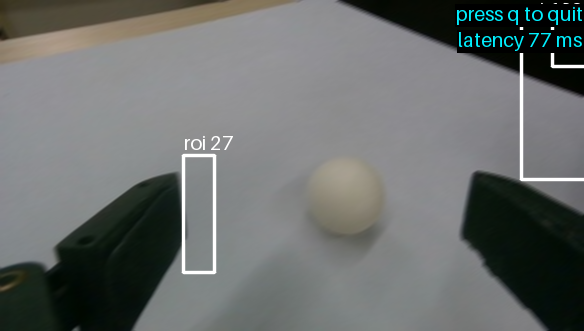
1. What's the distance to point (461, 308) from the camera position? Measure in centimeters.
14cm
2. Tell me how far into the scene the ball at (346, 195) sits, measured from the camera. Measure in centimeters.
14cm
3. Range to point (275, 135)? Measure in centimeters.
22cm
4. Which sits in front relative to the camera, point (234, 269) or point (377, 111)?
point (234, 269)
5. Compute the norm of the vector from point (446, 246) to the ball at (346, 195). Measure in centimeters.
7cm
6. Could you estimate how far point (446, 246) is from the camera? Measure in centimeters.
17cm
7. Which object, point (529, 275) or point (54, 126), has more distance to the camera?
point (54, 126)
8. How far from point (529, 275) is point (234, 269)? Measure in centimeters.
12cm
